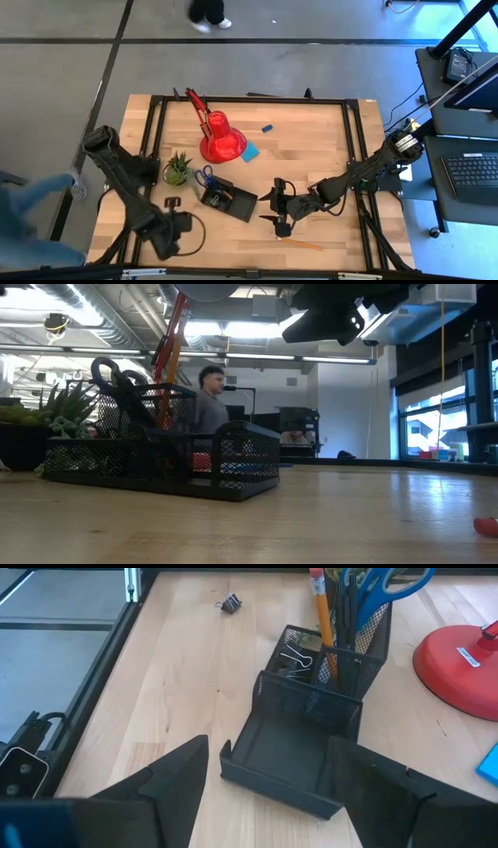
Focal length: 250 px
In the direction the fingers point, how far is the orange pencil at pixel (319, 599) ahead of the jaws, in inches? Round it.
3 inches
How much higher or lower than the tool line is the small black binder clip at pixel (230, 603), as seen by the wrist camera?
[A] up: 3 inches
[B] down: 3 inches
A
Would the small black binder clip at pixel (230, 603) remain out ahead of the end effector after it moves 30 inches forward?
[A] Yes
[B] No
B
